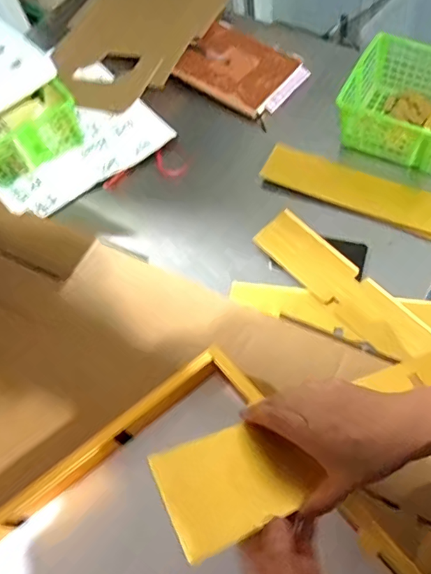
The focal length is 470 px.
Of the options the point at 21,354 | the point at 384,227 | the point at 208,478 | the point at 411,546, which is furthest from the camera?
the point at 384,227

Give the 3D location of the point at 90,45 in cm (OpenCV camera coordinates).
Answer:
(-27.0, -53.6, 119.0)

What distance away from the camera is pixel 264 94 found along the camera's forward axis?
3.381 feet

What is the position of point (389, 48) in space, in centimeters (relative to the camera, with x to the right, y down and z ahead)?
(33.4, -44.5, 91.1)

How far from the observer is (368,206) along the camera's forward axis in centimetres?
83.1

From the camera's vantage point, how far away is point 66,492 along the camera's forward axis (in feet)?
1.740

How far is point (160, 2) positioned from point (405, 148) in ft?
2.184

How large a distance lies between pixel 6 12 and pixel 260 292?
0.987m

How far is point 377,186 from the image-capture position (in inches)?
32.90

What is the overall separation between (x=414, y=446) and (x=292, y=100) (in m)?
0.829

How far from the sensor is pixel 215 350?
22.75 inches

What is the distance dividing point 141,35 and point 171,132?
30.9 cm

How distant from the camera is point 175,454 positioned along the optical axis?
0.366m

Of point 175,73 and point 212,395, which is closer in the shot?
point 212,395

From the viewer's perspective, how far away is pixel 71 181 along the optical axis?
0.959 m

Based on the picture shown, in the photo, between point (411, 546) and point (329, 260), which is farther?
point (329, 260)

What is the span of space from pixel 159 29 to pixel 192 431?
0.928m

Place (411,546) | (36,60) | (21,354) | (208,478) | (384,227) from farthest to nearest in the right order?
(36,60) → (384,227) → (21,354) → (411,546) → (208,478)

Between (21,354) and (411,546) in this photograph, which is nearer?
(411,546)

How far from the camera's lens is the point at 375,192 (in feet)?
2.743

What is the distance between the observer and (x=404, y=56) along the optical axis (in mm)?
906

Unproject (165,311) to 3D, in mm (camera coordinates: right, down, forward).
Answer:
(-70, 41, 713)

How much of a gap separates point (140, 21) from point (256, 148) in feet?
1.416
